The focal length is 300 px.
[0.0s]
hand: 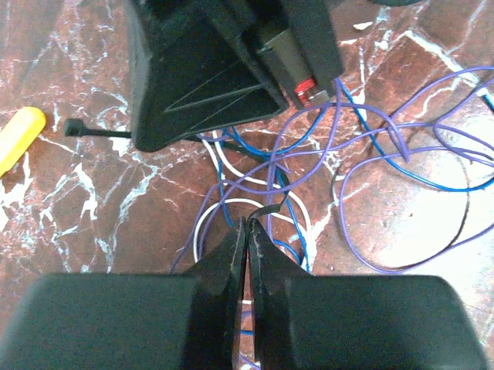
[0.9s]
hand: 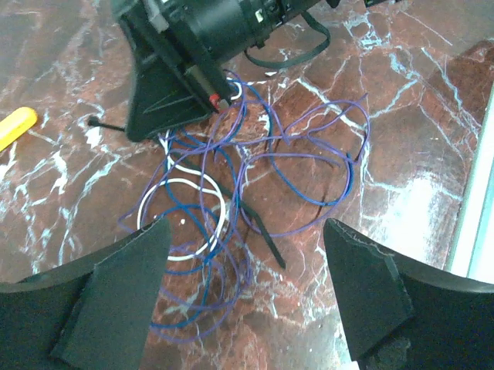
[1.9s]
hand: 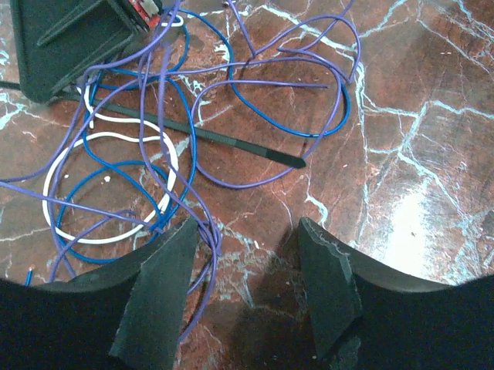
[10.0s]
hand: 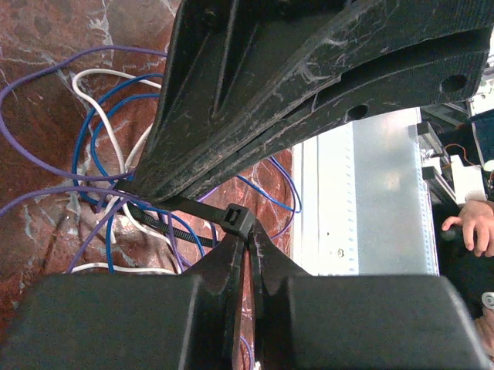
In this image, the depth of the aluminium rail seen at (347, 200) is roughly 0.347 metres.
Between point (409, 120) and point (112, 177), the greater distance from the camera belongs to point (409, 120).
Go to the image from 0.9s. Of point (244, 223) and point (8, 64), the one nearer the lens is point (244, 223).
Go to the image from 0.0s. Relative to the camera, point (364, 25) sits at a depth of 0.188 metres.
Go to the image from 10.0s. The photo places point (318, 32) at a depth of 0.083 metres.
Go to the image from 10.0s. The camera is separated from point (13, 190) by 0.119 metres.
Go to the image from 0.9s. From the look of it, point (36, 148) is 0.283 metres from the camera.
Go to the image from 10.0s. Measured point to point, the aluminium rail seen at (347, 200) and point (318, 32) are 0.287 metres apart.
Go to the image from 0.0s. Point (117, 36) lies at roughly 0.217 metres from the camera.
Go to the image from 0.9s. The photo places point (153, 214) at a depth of 0.257 metres.
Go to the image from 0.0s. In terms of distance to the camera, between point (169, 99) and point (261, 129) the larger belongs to point (261, 129).
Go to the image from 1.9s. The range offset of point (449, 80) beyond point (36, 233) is 0.030 metres.
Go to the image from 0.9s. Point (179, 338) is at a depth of 0.228 metres.
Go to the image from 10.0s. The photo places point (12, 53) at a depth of 0.125 metres.
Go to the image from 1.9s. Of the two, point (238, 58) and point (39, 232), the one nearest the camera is point (39, 232).
